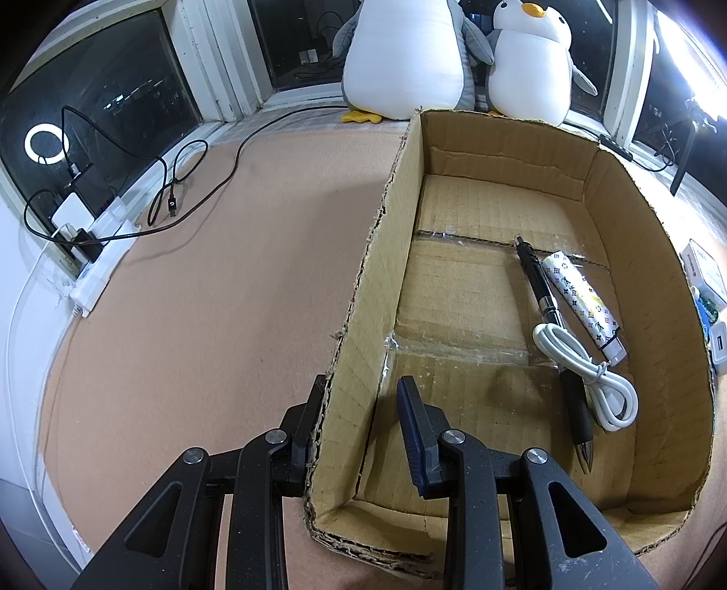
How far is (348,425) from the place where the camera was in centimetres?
9.3

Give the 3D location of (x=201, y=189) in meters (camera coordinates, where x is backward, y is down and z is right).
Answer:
(-0.278, -0.148, -0.201)

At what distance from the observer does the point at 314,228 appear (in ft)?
0.671

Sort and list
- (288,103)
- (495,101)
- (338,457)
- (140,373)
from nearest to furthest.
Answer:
(338,457)
(140,373)
(495,101)
(288,103)

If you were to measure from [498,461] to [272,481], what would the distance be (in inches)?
2.62

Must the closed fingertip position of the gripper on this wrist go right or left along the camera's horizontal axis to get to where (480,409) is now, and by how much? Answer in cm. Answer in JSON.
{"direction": "right", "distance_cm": 5.5}

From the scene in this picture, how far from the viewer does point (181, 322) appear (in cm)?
17.7

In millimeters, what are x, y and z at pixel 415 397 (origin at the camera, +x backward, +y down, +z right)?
(-104, 35, 20)

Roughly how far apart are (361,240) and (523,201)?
0.452 ft

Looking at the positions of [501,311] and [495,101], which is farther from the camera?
[495,101]

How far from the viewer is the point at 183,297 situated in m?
0.189

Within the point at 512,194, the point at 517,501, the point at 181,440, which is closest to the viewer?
the point at 517,501

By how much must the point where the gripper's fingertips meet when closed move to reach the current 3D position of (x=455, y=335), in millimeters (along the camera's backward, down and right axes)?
(-13, -21, 48)

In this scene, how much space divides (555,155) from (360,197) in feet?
0.570

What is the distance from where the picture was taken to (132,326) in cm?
18.3

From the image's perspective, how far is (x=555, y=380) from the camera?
0.391ft

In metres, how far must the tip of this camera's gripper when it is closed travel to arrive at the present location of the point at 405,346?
0.029

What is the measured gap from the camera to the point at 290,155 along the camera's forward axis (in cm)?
27.9

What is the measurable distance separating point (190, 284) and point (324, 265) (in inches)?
4.53

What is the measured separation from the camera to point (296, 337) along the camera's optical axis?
0.522ft

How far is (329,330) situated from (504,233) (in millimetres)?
135

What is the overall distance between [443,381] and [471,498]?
7.8 cm

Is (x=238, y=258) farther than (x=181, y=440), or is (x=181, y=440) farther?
(x=238, y=258)

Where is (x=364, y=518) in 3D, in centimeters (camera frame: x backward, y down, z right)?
(-7.9, 7.4, 0.0)

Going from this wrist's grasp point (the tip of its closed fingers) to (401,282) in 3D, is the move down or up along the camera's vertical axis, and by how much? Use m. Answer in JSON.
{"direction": "up", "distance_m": 0.050}

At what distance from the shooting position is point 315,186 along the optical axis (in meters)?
0.235

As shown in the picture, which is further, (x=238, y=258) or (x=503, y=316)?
(x=238, y=258)
